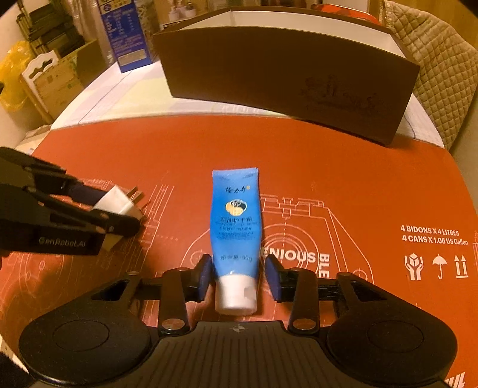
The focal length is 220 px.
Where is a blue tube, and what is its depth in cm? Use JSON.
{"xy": [236, 227], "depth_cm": 15.5}
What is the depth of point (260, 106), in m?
0.275
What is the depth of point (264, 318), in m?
0.145
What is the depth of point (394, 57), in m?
0.138
